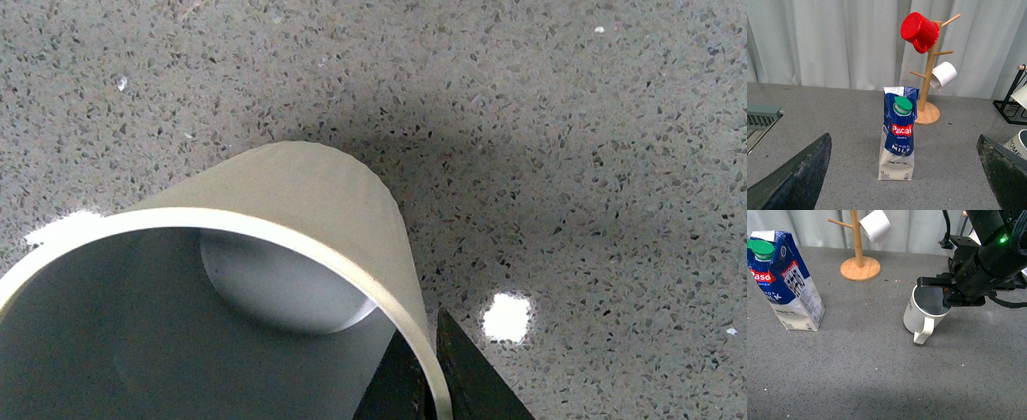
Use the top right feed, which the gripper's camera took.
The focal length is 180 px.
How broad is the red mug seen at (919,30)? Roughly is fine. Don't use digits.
nine centimetres
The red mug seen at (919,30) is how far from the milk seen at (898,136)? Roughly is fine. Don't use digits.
twenty-five centimetres
